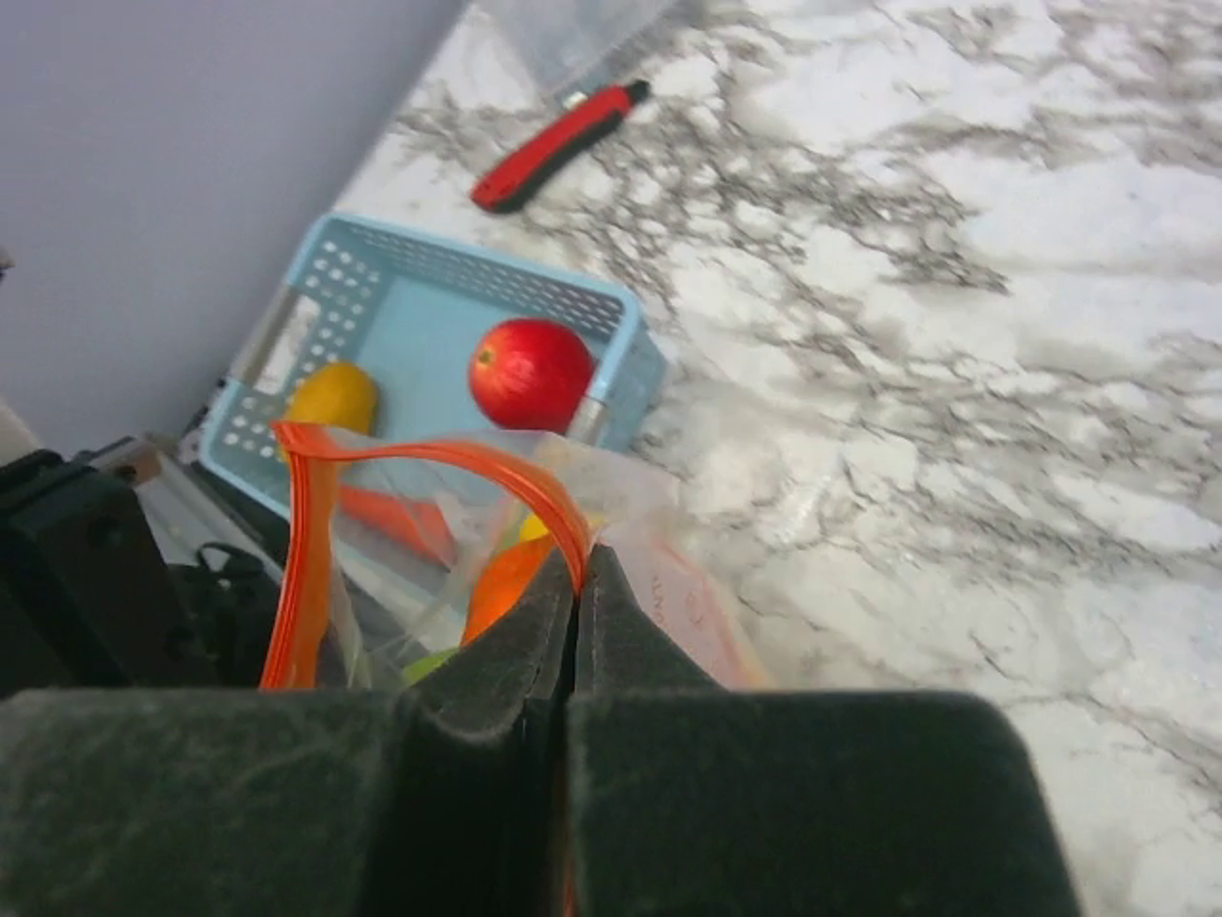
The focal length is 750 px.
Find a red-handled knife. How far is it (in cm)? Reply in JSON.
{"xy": [583, 125], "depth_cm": 56.6}
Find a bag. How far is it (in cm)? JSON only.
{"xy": [430, 554], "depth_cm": 49.4}
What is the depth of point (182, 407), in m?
0.72
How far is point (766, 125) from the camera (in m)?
0.52
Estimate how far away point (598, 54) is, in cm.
57.8
